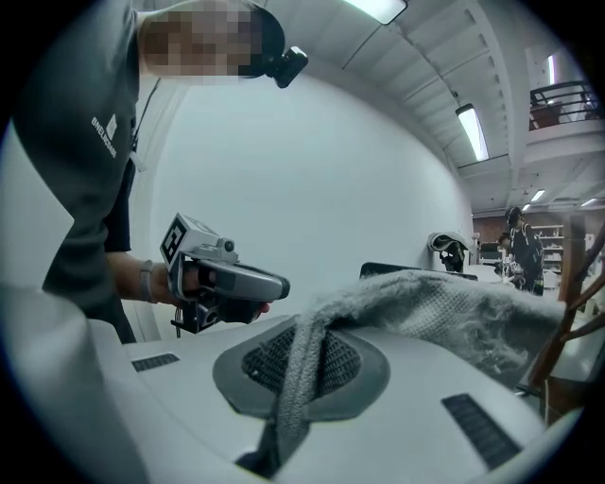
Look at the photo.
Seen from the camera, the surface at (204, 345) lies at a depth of 0.05 meters.
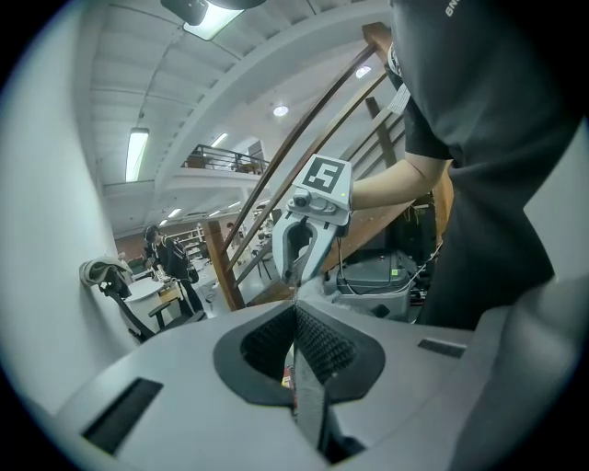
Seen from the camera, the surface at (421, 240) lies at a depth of 1.05 meters.
